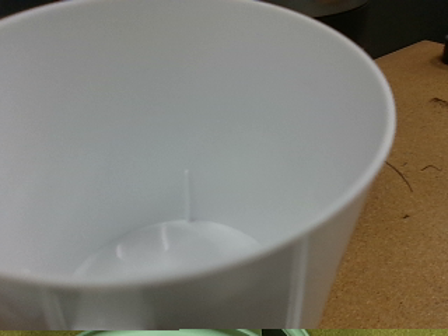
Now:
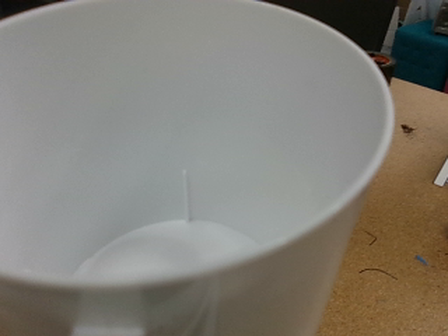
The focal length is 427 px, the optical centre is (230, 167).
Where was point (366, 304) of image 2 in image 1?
out of view
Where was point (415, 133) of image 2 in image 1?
out of view
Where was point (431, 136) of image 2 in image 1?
out of view
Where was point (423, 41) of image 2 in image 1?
out of view
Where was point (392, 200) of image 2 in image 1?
out of view
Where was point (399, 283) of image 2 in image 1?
out of view
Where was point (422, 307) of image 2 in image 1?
out of view
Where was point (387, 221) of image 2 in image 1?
out of view
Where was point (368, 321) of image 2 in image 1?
out of view
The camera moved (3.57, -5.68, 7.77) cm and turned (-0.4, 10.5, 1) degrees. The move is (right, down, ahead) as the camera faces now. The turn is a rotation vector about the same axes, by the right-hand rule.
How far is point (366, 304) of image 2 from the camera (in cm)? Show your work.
Match in image 1: out of view, so can't triangulate
Depth by eye ≈ 43.5 cm
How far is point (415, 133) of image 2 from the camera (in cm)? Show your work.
Match in image 1: out of view, so can't triangulate
Depth by eye ≈ 72.3 cm
